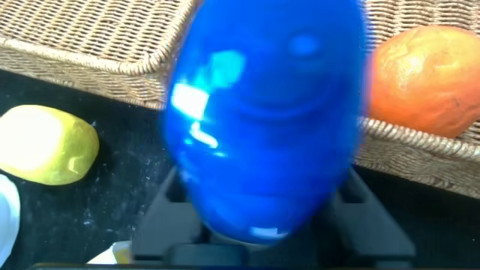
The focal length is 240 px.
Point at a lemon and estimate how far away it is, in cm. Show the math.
Location: (46, 144)
Edge pixels: (39, 183), (54, 108)
Span in pixels = sqrt((54 - 39)^2 + (183 - 108)^2) = 76 px
Real span ≈ 5.9 cm
Distance = focal length * real span / span in pixels = 240 * 5.9 / 76 = 18.6 cm
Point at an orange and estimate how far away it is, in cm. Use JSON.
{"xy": [424, 79], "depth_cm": 12.7}
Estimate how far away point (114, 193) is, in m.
0.208
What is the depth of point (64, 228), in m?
0.204
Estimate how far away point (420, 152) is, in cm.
13.7
